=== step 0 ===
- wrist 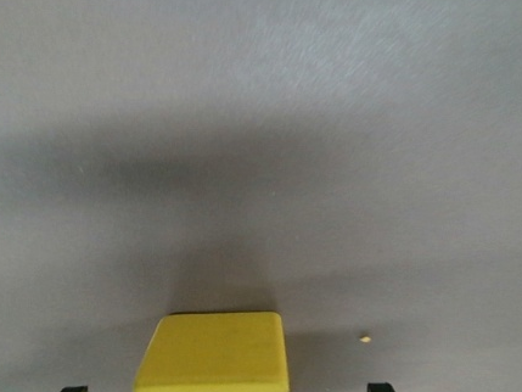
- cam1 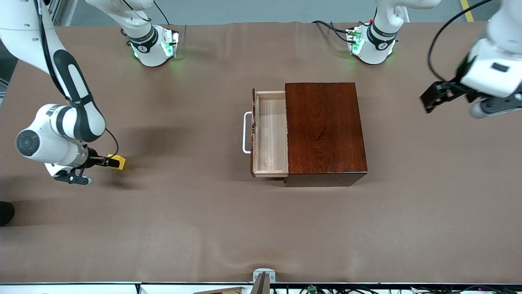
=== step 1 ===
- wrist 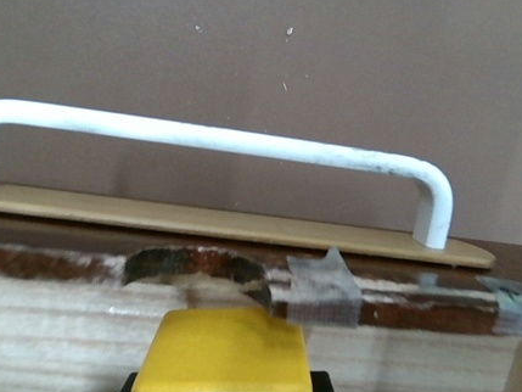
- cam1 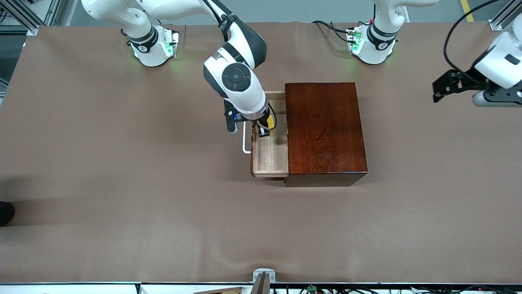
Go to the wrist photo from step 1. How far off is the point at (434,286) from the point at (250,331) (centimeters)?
5.9
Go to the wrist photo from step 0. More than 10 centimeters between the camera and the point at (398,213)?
Yes.
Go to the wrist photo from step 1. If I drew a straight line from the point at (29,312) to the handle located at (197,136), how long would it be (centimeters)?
10.5
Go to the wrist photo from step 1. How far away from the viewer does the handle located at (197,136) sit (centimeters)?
14.8
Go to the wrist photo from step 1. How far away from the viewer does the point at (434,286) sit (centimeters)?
12.9
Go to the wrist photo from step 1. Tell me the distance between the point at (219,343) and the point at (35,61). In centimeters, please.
21.5
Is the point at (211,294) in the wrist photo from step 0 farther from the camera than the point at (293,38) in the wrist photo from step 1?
No.
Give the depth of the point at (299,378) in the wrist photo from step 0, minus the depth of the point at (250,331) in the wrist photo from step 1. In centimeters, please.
4.5
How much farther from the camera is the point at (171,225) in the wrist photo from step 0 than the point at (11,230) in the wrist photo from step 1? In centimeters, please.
5.9
